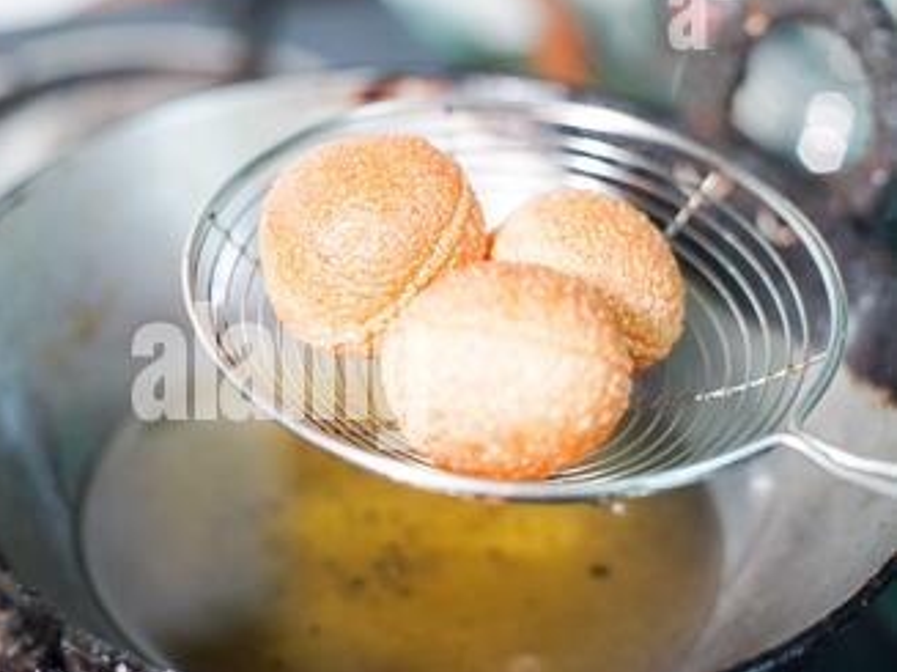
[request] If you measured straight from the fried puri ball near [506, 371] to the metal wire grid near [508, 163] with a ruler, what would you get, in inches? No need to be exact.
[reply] Estimated: 4 inches.
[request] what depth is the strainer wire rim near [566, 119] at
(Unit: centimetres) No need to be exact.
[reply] 45 centimetres from the camera.
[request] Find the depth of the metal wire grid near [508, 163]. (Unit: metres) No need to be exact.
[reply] Maybe 0.46 metres.
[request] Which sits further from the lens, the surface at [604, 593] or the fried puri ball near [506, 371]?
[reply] I'd go with the surface at [604, 593].
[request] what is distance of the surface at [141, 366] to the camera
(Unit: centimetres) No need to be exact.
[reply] It's 47 centimetres away.
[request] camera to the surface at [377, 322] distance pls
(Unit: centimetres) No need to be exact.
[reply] About 39 centimetres.
